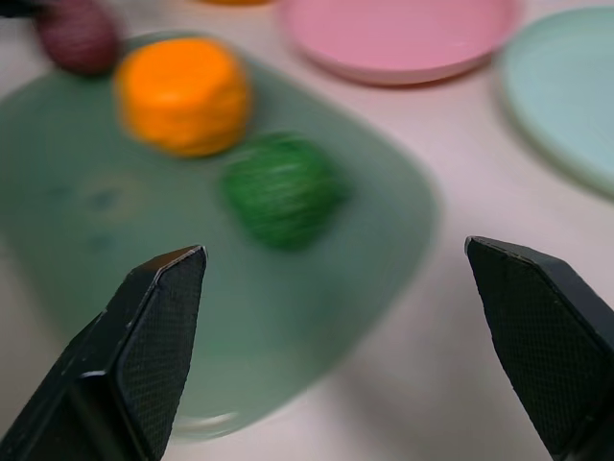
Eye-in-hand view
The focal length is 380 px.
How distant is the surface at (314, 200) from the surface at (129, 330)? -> 0.130 m
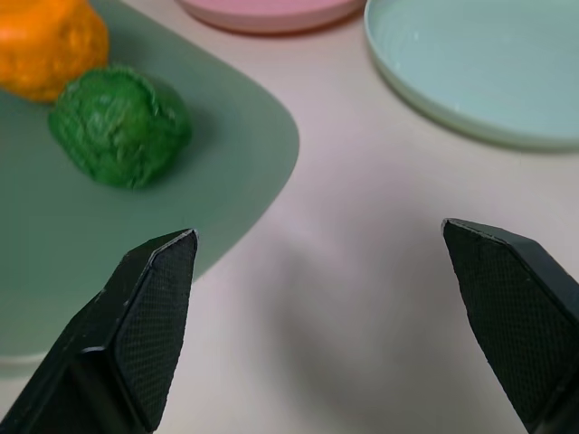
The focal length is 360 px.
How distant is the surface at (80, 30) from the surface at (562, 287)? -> 0.238 m
